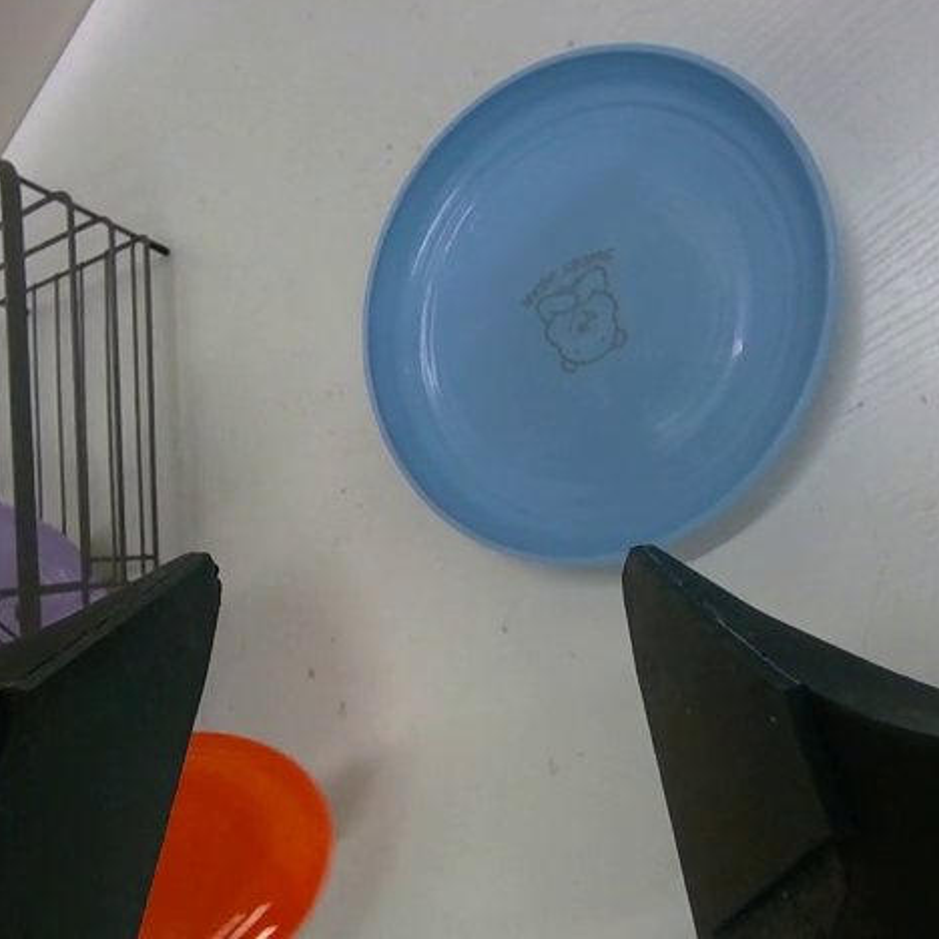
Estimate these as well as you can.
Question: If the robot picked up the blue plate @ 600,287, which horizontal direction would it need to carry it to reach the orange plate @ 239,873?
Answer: left

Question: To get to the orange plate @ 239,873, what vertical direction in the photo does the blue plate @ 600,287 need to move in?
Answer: down

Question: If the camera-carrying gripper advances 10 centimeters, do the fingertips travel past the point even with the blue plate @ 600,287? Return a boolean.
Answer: false

